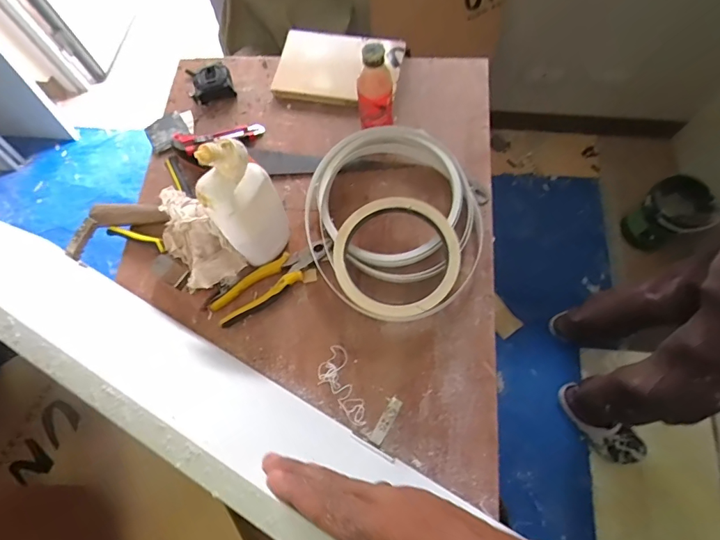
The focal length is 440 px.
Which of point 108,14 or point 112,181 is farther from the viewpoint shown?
point 108,14

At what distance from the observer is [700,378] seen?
70.4cm

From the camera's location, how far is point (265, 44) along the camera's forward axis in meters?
1.269

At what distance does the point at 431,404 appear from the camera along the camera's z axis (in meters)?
0.615

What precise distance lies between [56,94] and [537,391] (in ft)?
7.009

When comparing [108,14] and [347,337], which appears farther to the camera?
[108,14]

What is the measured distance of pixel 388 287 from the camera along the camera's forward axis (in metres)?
0.673

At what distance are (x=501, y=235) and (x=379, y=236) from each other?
3.082 ft

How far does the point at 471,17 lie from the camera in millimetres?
1185

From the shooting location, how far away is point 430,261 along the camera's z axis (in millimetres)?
683

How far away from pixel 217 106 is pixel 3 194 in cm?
145.3

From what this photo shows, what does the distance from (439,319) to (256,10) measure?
1.064 meters

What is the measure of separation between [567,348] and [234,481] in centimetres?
128.1

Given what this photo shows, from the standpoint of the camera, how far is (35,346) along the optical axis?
310mm

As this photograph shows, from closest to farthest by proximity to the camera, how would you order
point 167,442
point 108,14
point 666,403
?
1. point 167,442
2. point 666,403
3. point 108,14

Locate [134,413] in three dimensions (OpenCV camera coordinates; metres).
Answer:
(-0.150, 0.095, 0.290)

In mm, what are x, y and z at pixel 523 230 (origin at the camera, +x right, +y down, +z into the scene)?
(570, -137, 1527)

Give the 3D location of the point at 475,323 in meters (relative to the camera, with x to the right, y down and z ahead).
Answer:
(0.173, 0.081, 0.657)

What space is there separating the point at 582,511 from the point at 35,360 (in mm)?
1387

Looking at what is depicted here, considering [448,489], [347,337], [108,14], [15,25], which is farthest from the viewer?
[108,14]

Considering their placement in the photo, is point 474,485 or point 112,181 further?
point 112,181

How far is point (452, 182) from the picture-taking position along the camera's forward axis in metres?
0.707

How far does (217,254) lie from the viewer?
2.137ft
